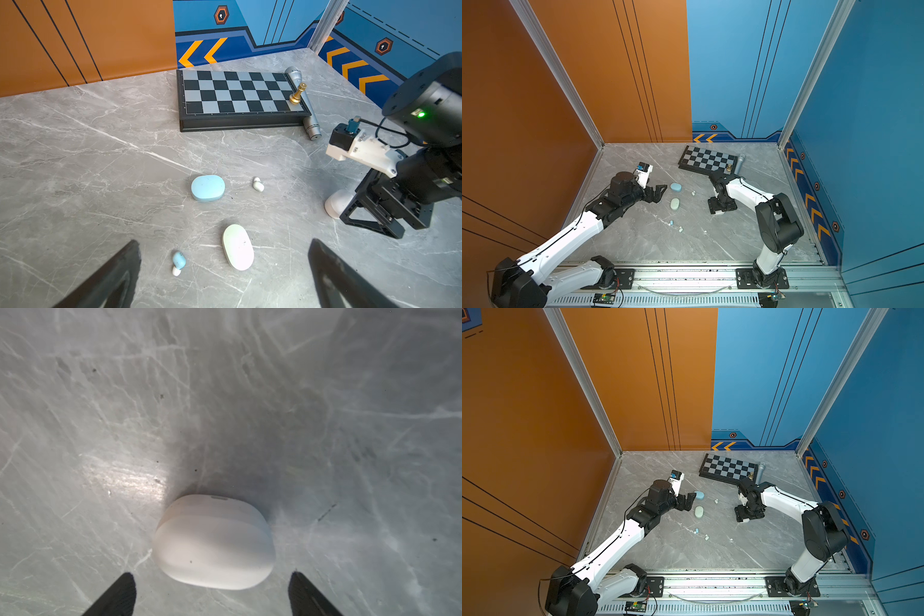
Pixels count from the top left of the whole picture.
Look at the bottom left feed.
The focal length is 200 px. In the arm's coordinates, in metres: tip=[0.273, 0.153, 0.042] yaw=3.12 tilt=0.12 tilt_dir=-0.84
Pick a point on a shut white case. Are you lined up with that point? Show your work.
Shut white case: pixel (214, 542)
Spot straight below the gripper: (209, 580)
Gap right in the image ≈ 0.002 m
Gap up in the image ≈ 0.018 m
Image right, in the arm's axes = (cos(yaw), sin(yaw)) = (cos(3.12), sin(3.12)) = (-1.000, 0.022)
Image up, in the arm's axes = (-sin(yaw), cos(yaw)) = (-0.022, -1.000)
Move = gap right × image right + gap up × image up = 0.002 × (-1.000, 0.022) + 0.018 × (-0.022, -1.000) = (-0.002, -0.018) m
New position = tip + move = (0.273, 0.153) + (-0.002, -0.018) = (0.271, 0.135) m
Distance to move = √((-0.002)² + (-0.018)²) = 0.018 m
Lined up (within 0.02 m)? 0.018 < 0.02, so yes
